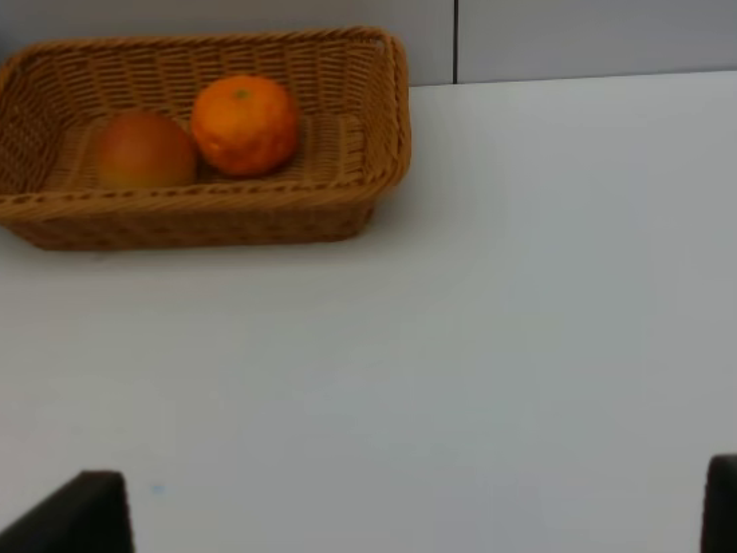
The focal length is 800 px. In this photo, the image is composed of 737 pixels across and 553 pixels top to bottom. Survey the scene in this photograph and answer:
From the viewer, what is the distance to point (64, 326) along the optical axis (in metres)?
0.523

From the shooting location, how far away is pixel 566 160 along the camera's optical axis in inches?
23.59

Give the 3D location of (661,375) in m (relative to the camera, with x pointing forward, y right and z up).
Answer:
(0.457, 0.167, -0.056)

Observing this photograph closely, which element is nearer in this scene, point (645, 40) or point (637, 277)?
point (637, 277)

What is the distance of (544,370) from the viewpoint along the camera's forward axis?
1.533 feet

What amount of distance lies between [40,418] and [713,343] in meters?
0.393

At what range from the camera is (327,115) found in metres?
0.653

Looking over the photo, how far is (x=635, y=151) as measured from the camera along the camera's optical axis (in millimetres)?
599

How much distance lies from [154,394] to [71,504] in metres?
0.387

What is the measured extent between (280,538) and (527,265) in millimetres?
236

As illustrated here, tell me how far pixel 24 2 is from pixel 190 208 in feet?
0.850

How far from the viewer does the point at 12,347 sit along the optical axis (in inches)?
20.21

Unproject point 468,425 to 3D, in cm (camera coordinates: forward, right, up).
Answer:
(44.5, 5.5, -8.3)

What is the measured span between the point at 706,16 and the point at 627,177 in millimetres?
154

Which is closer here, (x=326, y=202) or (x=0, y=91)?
(x=326, y=202)

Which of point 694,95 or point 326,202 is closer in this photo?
point 326,202

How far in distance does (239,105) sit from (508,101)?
0.226 meters

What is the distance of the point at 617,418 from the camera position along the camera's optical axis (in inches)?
17.32

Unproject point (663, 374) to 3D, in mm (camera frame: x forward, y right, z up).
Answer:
(458, 168, -56)

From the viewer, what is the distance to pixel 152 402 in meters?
0.475

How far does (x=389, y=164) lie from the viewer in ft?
1.669
